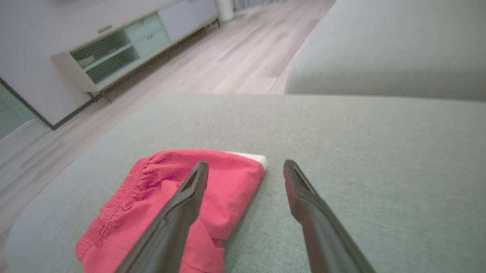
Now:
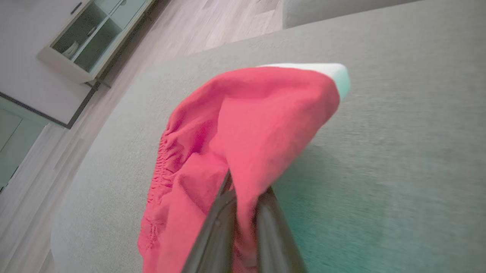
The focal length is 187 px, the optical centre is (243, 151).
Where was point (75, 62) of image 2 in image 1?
[86, 72]
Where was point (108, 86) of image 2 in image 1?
[109, 101]
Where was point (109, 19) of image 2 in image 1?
[132, 47]
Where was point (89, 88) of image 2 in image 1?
[89, 97]
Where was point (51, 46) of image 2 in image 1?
[71, 53]
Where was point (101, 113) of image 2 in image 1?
[94, 123]
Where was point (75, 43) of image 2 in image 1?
[92, 56]
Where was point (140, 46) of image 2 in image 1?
[152, 76]
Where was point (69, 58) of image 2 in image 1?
[82, 67]
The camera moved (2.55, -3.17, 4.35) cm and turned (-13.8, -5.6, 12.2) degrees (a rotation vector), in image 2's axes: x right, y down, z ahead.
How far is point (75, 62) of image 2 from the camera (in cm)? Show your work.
Match in image 1: (86, 72)
Lens distortion: too large to triangulate
Depth by eye ~ 149.9 cm
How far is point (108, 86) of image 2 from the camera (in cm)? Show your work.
Match in image 1: (109, 101)
Lens distortion: small
Without the rotation = (109, 101) rotated by (13.8, 5.6, -12.2) degrees = (114, 83)
Parallax in x = 114 - 108 = 6 px, too small to triangulate
Depth by eye ~ 167.7 cm
